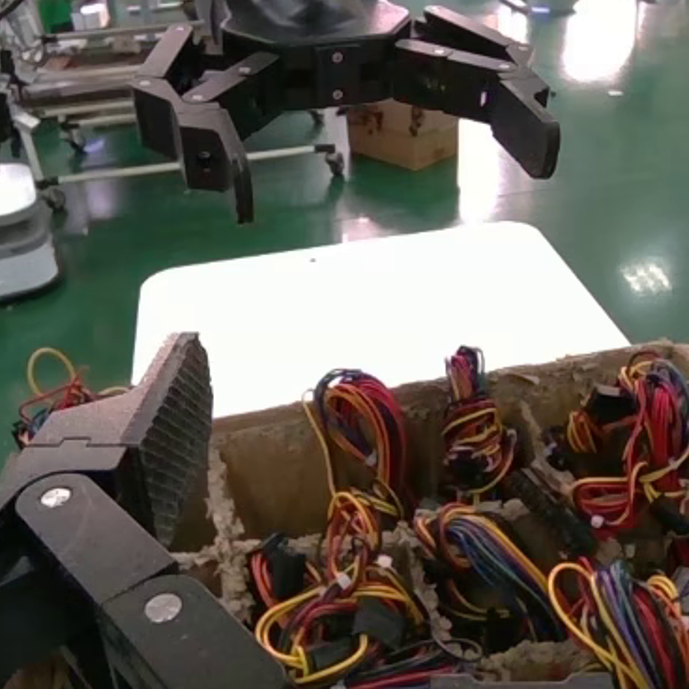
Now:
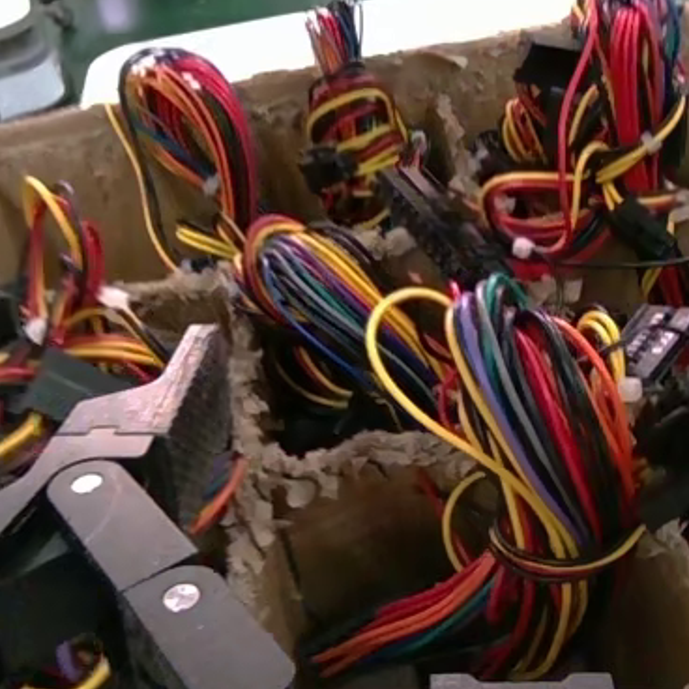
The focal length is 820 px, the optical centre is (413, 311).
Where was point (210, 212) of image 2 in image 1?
[366, 477]
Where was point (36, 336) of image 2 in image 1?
[343, 584]
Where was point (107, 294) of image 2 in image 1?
[380, 559]
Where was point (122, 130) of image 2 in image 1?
[316, 421]
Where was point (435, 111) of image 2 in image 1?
[519, 413]
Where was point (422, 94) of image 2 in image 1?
[508, 399]
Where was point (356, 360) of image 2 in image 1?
[510, 595]
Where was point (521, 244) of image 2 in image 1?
[596, 519]
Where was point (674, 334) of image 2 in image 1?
out of view
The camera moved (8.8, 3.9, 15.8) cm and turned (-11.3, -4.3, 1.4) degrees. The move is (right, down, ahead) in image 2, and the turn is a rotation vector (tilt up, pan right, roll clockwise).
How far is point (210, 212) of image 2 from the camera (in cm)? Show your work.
Match in image 1: (366, 477)
Lens distortion: small
Without the rotation = (366, 477) rotated by (11.3, 4.3, -1.4) degrees = (430, 313)
Disparity in x = 430 - 210 = 220 px
Pixels from centre = 430 - 413 = 17 px
Depth = (focal length × move right - pixels from centre × move ahead) / disparity = (820 × 8.8 - 17 × 15.8) / 220 = (7216 - 268.6) / 220 = 6947.4 / 220 = 31.6 cm
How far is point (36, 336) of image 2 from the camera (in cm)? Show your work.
Match in image 1: (343, 584)
Lens distortion: small
Without the rotation = (343, 584) rotated by (11.3, 4.3, -1.4) degrees = (411, 414)
Disparity in x = 411 - 36 = 375 px
Pixels from centre = 411 - 413 = -2 px
Depth = (focal length × move right - pixels from centre × move ahead) / disparity = (820 × 8.8 - (-2) × 15.8) / 375 = (7216 - (-31.6)) / 375 = 7247.6 / 375 = 19.3 cm
